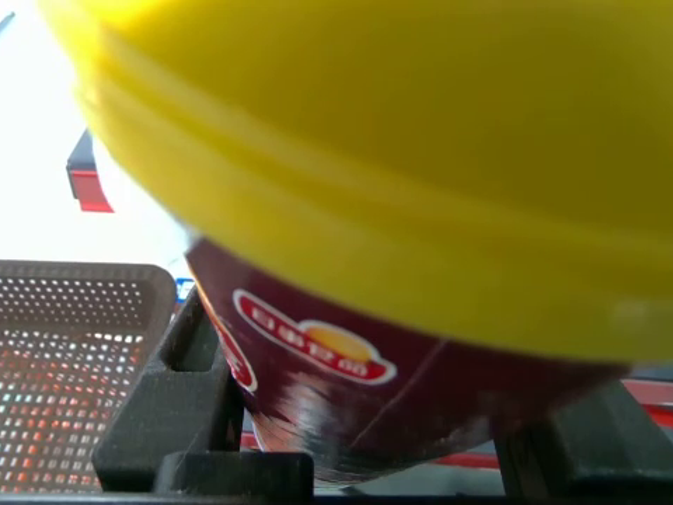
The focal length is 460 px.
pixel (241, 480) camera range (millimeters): 62
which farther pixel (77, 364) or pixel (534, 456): pixel (77, 364)
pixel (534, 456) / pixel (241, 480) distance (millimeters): 46
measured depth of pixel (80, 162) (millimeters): 409
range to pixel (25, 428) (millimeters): 400
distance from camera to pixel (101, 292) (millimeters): 399
